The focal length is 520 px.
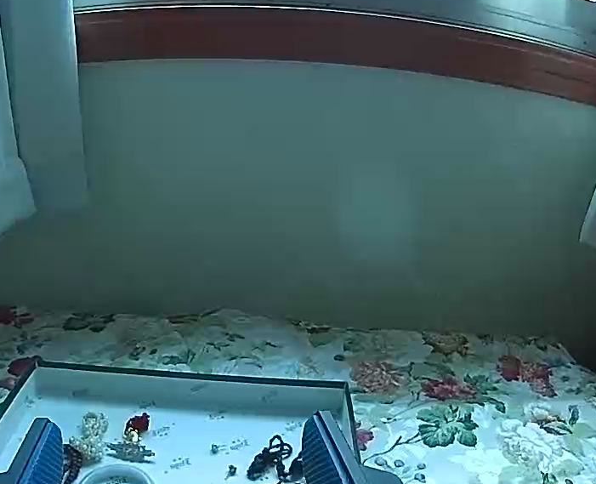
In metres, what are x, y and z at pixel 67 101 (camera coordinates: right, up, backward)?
(-0.276, 0.180, -0.584)

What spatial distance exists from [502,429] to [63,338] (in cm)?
55.6

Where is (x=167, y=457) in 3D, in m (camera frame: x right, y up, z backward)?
(-0.114, -0.196, -0.435)

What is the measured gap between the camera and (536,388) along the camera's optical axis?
60.5 cm

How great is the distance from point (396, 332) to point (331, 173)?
0.236 metres

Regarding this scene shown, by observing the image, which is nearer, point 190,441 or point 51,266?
point 190,441

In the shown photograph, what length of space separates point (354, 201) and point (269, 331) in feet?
0.718

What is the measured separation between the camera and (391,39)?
65.5 cm

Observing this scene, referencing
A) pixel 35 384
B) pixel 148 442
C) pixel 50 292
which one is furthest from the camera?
pixel 50 292

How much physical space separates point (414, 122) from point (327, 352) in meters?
0.332

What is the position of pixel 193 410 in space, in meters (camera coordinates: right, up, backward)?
(-0.102, -0.170, -0.499)

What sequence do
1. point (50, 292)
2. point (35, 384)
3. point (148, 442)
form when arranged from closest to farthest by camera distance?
point (148, 442), point (35, 384), point (50, 292)

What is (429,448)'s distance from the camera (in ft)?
1.564

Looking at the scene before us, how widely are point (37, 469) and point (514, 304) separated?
2.726 feet

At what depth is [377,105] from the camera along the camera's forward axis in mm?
690

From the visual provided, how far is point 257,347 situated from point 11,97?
1.399ft

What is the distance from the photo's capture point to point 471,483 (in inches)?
17.10

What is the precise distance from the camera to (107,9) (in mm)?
614

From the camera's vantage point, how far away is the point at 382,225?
749 mm

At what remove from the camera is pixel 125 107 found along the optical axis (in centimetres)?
66.6

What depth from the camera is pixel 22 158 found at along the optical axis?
1.847 ft

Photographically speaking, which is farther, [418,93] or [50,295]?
[50,295]

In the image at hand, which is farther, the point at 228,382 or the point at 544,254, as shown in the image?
the point at 544,254
